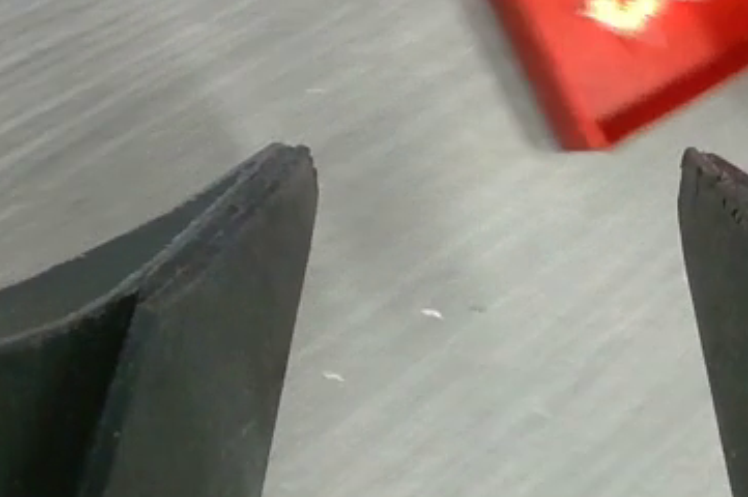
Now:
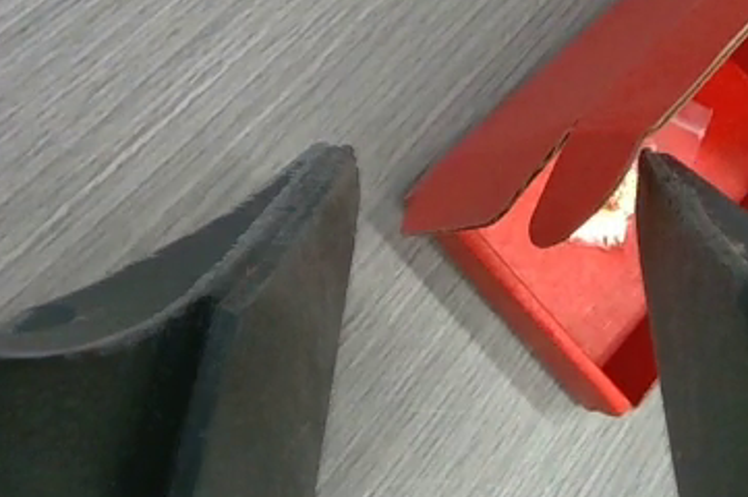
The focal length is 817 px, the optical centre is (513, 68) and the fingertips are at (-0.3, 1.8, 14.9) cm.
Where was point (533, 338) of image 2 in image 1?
[543, 88]
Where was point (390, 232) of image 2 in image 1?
out of view
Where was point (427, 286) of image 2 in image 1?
[465, 12]
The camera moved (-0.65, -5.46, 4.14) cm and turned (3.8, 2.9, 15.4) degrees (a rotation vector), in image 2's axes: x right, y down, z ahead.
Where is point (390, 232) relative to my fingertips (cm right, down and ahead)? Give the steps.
In image 1: out of view, so can't triangulate
Estimated depth ≈ 22.9 cm
Right of the camera = (x - centre x) × depth / focal length = (390 - 513) × 22.9 / 817 = -3.4 cm
Down from the camera = (y - centre y) × depth / focal length = (232 - 68) × 22.9 / 817 = 4.6 cm
Offset = (right, down, depth) - fingertips = (-3.4, 4.6, 22.9) - (-0.3, 1.8, 14.9) = (-3.1, 2.8, 8.0) cm
Would closing now pinch that exact spot? no
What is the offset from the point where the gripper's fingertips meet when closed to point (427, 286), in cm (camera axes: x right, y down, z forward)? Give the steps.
In image 1: (465, 12)
Lens distortion: small
Corrected for the turn = (465, 12) rotated by (-3.8, -2.9, -15.4) degrees = (418, 86)
Shift in y = 86 - 286 = -200 px
Pixels from centre = 86 - 68 = 18 px
Depth = (focal length × move down - pixels from centre × move ahead) / shift = (817 × (-5.46) - 18 × 4.14) / (-200) = (-4460.82 - 74.52) / (-200) = -4535.34 / (-200) = 22.7 cm
Right of the camera = (x - centre x) × depth / focal length = (427 - 513) × 22.7 / 817 = -2.4 cm
Down from the camera = (y - centre y) × depth / focal length = (286 - 68) × 22.7 / 817 = 6.1 cm
Offset = (right, down, depth) - fingertips = (-2.4, 6.1, 22.7) - (-0.3, 1.8, 14.9) = (-2.1, 4.3, 7.8) cm
Would closing now pinch that exact spot? no
